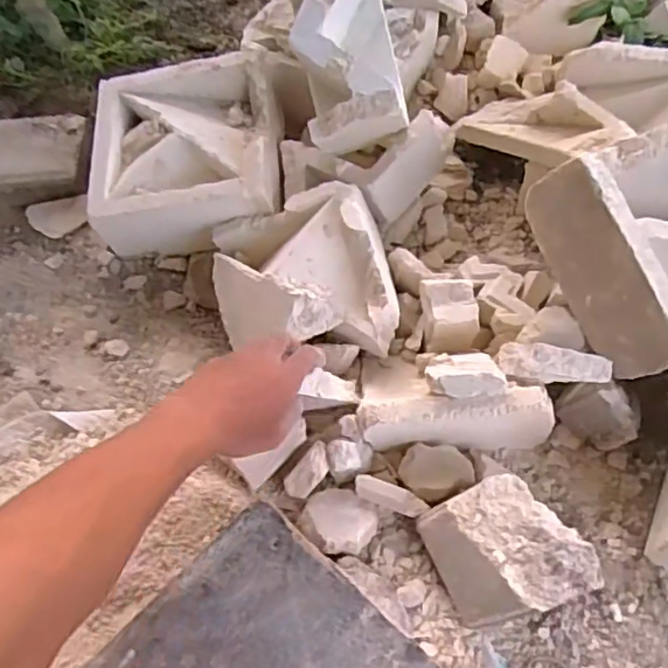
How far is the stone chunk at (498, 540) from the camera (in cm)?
57.9
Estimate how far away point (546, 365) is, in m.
0.61
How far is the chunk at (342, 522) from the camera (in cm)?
61.9
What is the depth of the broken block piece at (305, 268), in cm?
68.4
